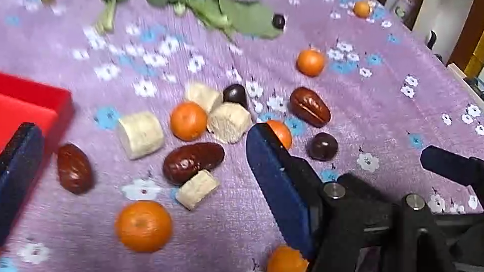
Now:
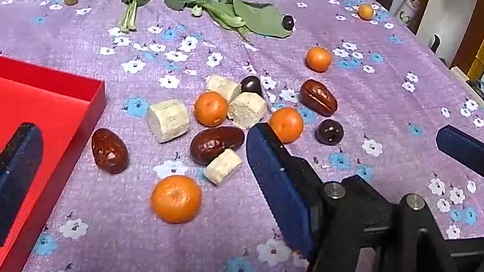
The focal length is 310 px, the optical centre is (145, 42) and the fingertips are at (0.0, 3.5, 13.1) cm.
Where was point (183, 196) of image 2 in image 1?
[149, 225]
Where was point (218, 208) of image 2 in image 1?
[191, 235]
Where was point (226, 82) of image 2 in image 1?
[206, 90]
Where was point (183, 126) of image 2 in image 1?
[155, 142]
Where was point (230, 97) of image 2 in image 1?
[210, 108]
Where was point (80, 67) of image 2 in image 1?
[51, 72]
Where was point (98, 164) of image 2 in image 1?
[62, 183]
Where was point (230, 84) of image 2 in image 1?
[210, 93]
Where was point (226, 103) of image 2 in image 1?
[205, 115]
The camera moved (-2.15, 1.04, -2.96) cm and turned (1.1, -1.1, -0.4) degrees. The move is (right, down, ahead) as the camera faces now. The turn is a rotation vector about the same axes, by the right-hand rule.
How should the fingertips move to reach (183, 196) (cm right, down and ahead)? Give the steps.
Same point in image 1: (149, 225)
Lens distortion: too large to triangulate
Depth by eye ≈ 19.7 cm
Right of the camera ≈ 2.7 cm
Down from the camera ≈ 10.8 cm
Offset = (right, down, depth) - fingertips = (2.7, 10.8, 19.7) - (0.0, 3.5, 13.1) = (2.7, 7.3, 6.6) cm
Between the fingers? no
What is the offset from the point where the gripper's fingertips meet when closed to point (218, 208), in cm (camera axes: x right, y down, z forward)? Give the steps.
Same point in image 1: (191, 235)
Lens distortion: too large to triangulate
Depth by eye ≈ 21.4 cm
Right of the camera ≈ 5.7 cm
Down from the camera ≈ 13.0 cm
Offset = (right, down, depth) - fingertips = (5.7, 13.0, 21.4) - (0.0, 3.5, 13.1) = (5.7, 9.5, 8.3) cm
Between the fingers? no
